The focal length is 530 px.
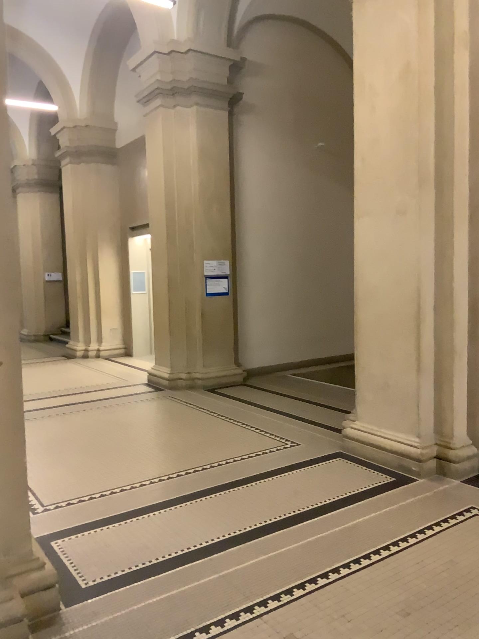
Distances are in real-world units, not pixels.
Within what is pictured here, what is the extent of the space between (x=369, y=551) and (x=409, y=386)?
1.61 meters

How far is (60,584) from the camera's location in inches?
106

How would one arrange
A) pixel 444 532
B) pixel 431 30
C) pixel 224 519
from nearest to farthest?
pixel 444 532, pixel 224 519, pixel 431 30

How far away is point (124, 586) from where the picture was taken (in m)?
2.67

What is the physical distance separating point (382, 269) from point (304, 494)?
1.87 meters

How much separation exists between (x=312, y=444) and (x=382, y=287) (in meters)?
1.54

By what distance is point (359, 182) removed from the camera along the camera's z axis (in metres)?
4.47

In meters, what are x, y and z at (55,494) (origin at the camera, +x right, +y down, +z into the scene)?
(-1.31, 1.30, 3.80)

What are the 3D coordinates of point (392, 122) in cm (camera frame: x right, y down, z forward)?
(120, -149, 416)

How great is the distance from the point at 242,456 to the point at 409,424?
4.59ft

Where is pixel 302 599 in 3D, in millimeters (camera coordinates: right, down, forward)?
(302, 1363, 2533)

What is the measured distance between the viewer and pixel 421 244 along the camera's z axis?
4.11m

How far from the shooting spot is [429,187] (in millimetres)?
4051

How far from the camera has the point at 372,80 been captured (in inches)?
170

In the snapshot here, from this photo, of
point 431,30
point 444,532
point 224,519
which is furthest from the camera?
point 431,30

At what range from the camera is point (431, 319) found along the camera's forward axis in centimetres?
414

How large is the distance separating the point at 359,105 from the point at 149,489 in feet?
11.4

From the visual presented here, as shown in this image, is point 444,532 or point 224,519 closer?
point 444,532

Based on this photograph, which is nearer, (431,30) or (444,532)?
(444,532)

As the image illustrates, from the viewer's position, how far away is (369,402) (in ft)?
14.9

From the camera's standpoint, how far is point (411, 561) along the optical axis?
2.83 meters

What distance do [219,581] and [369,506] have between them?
1264mm
